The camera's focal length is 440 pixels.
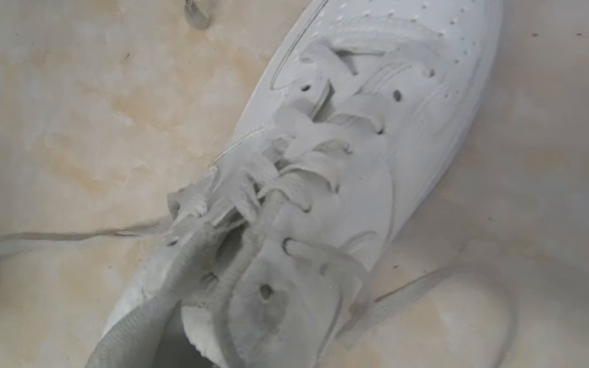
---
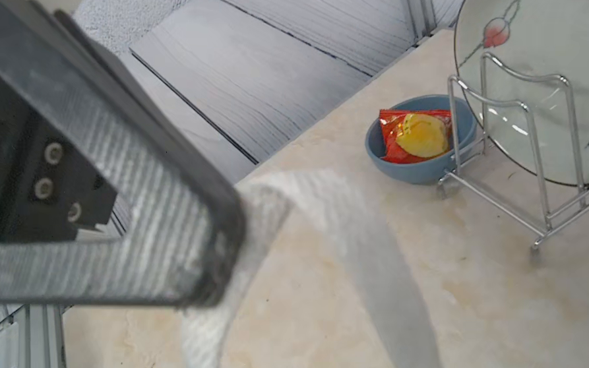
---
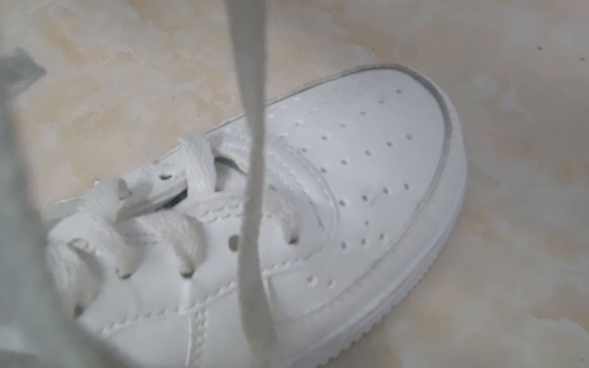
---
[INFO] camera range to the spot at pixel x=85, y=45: 10.1 in
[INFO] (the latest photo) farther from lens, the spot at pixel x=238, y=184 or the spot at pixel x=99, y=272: The spot at pixel x=238, y=184
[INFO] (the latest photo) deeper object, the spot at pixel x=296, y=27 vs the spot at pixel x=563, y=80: The spot at pixel x=296, y=27
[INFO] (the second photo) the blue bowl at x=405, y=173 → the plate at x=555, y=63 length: 6.5 in
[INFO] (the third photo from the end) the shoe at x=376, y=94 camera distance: 7.3 in
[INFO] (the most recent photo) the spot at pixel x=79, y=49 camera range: 10.1 in
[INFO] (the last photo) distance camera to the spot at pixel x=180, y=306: 3.9 in
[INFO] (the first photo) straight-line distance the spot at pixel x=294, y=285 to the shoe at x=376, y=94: 3.4 in
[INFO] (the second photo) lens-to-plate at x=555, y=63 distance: 14.5 in
